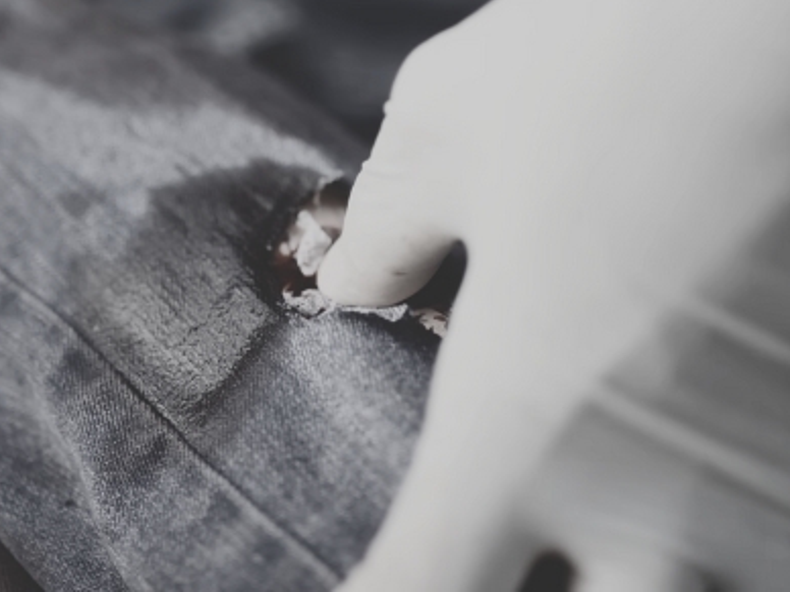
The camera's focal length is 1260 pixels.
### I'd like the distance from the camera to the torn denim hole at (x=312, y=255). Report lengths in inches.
12.2 in

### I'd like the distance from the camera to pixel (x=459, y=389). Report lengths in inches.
10.1 in

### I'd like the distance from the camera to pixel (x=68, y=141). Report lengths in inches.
13.4 in

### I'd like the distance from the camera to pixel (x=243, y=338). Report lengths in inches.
11.5 in

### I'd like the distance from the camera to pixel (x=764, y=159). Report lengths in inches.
9.5 in

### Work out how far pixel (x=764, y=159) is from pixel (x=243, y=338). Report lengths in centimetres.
12.1 cm

